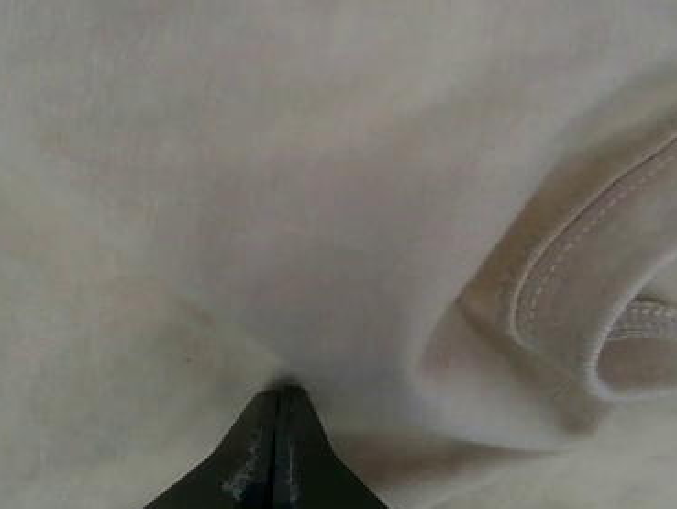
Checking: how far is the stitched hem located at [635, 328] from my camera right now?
13.9 centimetres
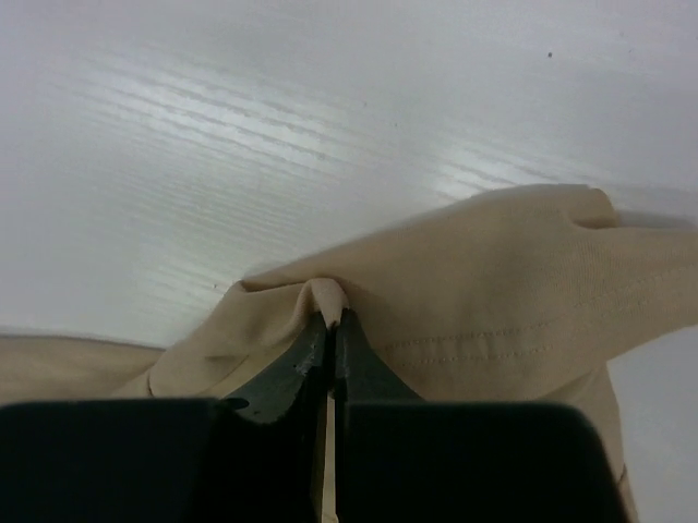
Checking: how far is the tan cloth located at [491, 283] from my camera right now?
14.0 centimetres
